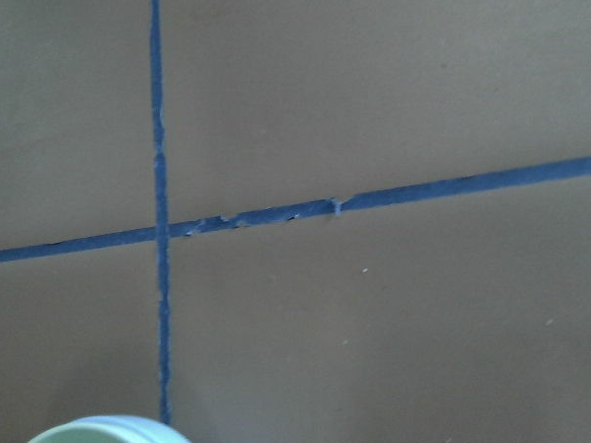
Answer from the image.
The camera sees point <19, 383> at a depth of 34.8 cm.
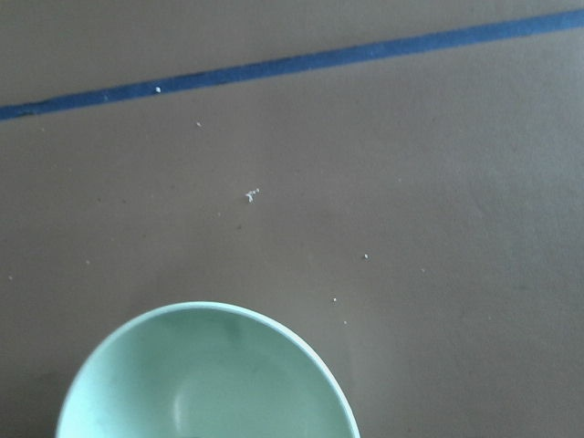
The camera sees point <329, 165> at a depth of 27.1 cm.
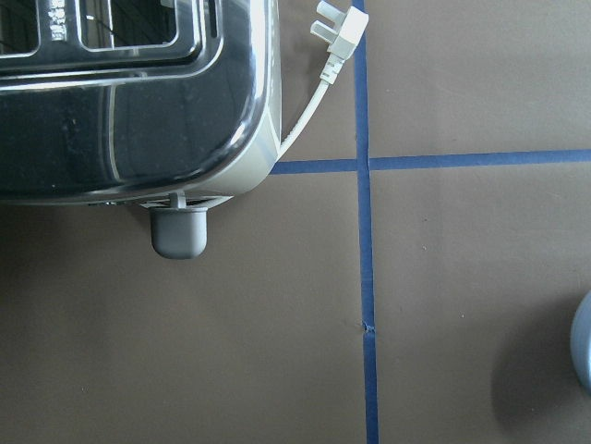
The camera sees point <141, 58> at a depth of 16.1 cm.
